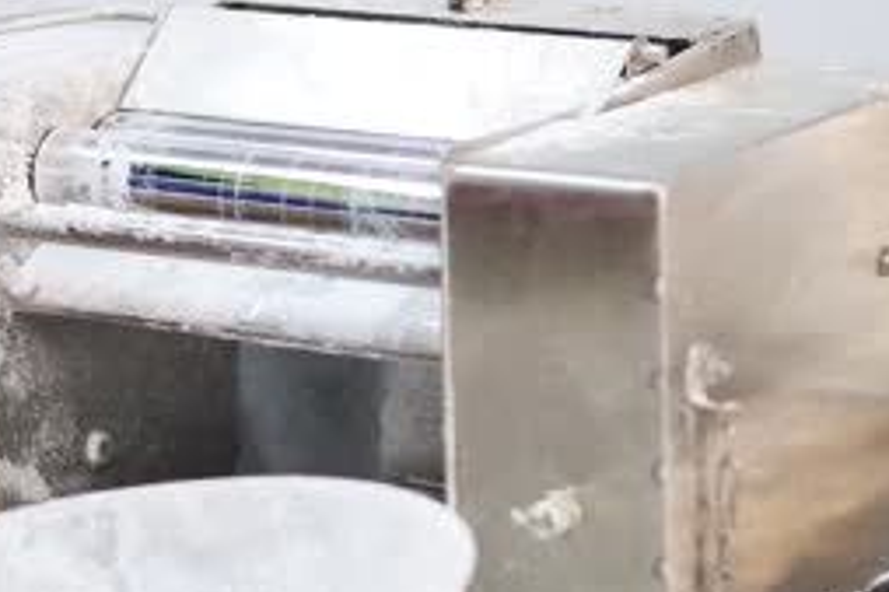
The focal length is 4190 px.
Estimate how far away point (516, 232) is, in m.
2.261
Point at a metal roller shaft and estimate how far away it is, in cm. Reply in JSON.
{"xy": [246, 173], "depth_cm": 248.0}
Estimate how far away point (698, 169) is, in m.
2.239
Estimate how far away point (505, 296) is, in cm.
227.0
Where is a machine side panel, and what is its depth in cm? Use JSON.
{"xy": [558, 429], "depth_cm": 227.2}
